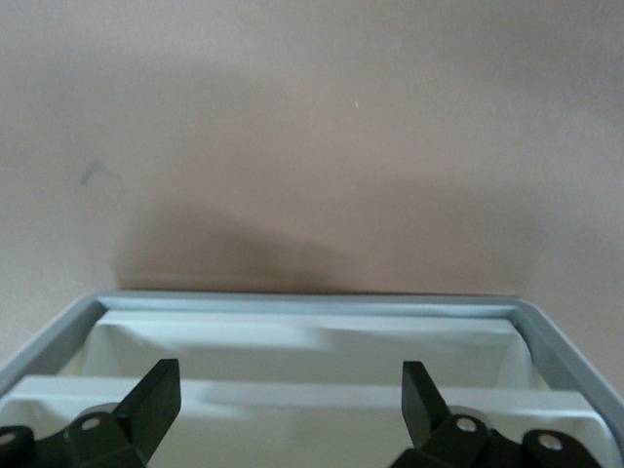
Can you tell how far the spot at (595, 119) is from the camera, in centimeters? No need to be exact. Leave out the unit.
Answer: 19
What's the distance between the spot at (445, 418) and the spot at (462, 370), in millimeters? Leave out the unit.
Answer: 133
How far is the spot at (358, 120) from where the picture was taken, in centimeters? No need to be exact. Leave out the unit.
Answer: 20
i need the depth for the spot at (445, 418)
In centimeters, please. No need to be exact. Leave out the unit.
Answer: 11
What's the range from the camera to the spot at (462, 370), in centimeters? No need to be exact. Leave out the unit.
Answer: 23
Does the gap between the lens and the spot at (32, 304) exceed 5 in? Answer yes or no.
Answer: Yes
